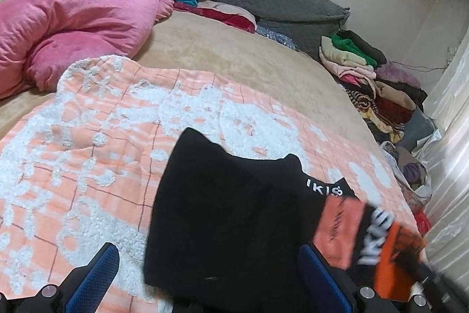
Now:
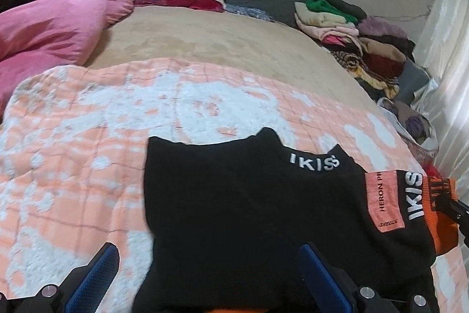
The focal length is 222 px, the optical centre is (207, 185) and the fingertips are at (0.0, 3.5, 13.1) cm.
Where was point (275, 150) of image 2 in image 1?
[296, 173]
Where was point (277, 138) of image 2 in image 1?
[299, 164]
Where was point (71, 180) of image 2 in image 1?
[135, 164]
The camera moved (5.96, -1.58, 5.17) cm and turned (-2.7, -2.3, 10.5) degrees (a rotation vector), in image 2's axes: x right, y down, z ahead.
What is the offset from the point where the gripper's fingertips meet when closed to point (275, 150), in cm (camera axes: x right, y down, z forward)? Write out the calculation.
In image 1: (296, 173)
Lens distortion: too large to triangulate
Depth ≈ 26.5 cm
Right of the camera ≈ 8.6 cm
Down from the camera ≈ -4.4 cm
From the fingertips = (right, down, depth) − fingertips = (8.6, -4.4, 26.5) − (0.0, 3.5, 13.1) = (8.6, -7.9, 13.4) cm
Is that point where the fingertips would close? no
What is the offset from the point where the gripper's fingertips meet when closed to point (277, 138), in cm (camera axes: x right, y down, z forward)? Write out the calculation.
In image 1: (299, 164)
Lens distortion: too large to triangulate
Depth ≈ 27.4 cm
Right of the camera ≈ 9.2 cm
Down from the camera ≈ -6.1 cm
From the fingertips = (right, down, depth) − fingertips = (9.2, -6.1, 27.4) − (0.0, 3.5, 13.1) = (9.2, -9.6, 14.3) cm
Is that point where the fingertips would close? no
